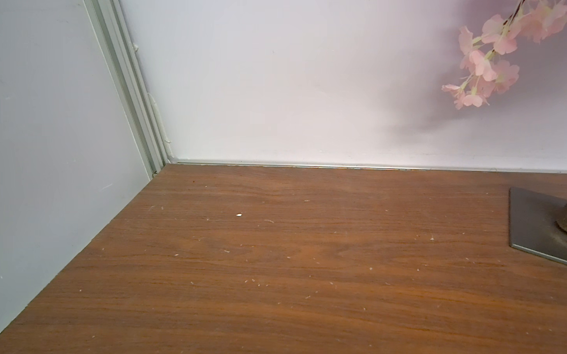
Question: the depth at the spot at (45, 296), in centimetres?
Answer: 25.9 cm

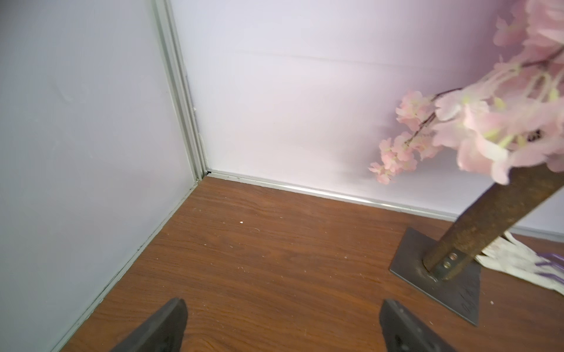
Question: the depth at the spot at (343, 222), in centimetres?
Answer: 46.2 cm

